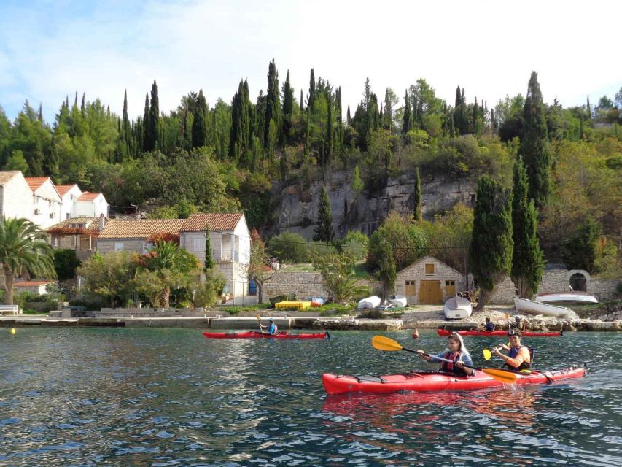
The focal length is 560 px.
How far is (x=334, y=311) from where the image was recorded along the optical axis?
155 ft

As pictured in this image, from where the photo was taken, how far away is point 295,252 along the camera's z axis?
6719cm

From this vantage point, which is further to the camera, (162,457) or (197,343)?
(197,343)

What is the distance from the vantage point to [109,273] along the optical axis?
48750 mm

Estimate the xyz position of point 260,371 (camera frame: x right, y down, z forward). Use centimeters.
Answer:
(-197, 537, 2194)

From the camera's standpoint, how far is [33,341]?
32062mm

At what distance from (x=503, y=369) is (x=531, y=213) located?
3187 centimetres

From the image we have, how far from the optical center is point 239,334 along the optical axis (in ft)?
114

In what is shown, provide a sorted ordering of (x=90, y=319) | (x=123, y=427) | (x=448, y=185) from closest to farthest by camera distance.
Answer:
(x=123, y=427), (x=90, y=319), (x=448, y=185)

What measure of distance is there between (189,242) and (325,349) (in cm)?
3264

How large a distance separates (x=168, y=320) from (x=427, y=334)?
20.1m

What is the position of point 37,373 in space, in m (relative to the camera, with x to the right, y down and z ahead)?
(-10.31, 5.27, 21.16)

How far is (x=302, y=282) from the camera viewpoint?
54.8 metres

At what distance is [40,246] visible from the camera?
174 feet

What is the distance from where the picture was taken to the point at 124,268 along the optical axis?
4859cm

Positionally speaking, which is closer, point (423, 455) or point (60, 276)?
point (423, 455)

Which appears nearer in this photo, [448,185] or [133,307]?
[133,307]

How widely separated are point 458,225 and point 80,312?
37318 millimetres

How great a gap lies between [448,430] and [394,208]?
6723 cm

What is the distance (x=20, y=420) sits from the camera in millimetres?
13969

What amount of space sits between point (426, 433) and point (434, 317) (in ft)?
108

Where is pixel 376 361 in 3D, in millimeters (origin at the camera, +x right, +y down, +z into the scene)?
(2844, 5545, 24312)

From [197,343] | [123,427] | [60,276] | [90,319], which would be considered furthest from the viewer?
[60,276]
